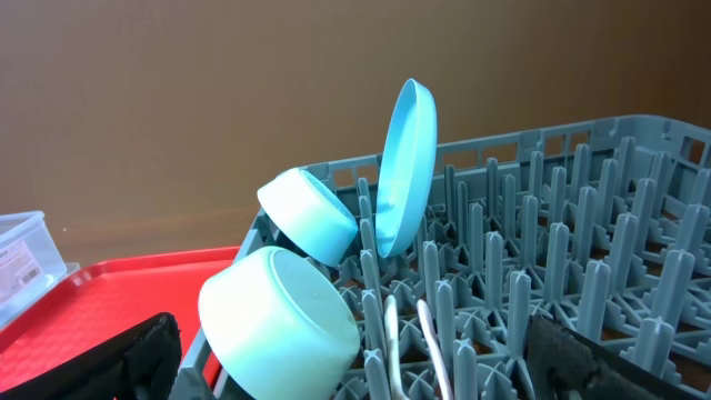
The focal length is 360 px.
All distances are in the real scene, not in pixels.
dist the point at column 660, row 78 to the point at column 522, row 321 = 52.5 centimeters
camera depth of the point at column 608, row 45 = 52.8 centimeters
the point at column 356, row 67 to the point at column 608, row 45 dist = 37.5 centimeters
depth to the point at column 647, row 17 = 51.2 centimeters
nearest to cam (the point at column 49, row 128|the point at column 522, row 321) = the point at column 522, row 321
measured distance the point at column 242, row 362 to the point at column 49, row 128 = 65.4 centimeters
